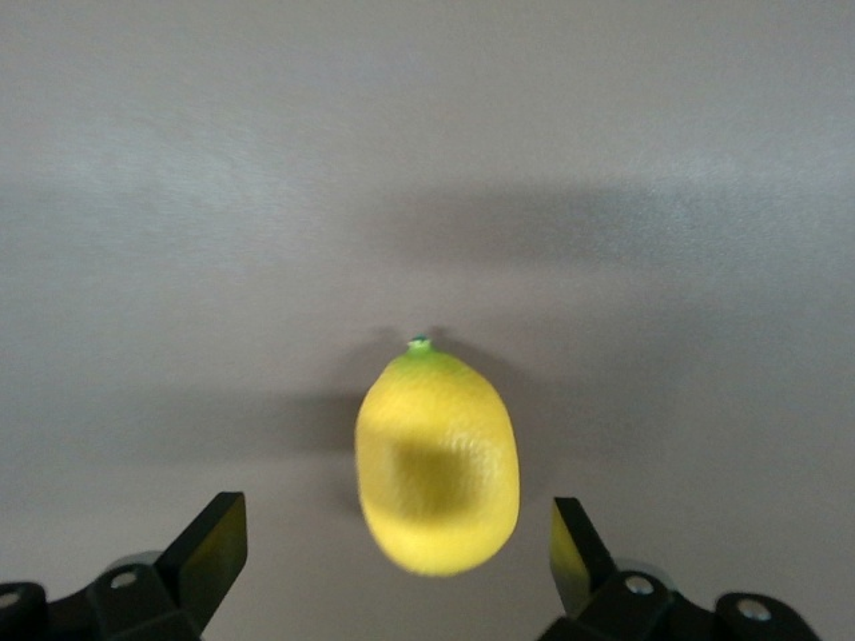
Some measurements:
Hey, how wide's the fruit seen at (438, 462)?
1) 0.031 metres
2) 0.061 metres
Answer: 2)
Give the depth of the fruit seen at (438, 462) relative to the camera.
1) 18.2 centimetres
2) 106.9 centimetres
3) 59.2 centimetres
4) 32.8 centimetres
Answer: 1)
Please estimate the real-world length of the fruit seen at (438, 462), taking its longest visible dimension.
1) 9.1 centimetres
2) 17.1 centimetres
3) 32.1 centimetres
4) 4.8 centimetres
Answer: 1)
